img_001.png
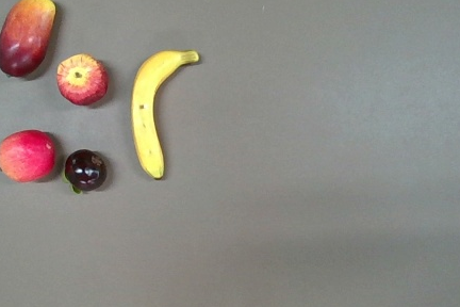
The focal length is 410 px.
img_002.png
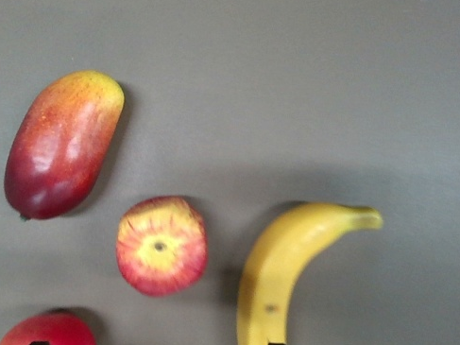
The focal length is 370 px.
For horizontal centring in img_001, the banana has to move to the right.
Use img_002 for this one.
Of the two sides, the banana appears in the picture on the right.
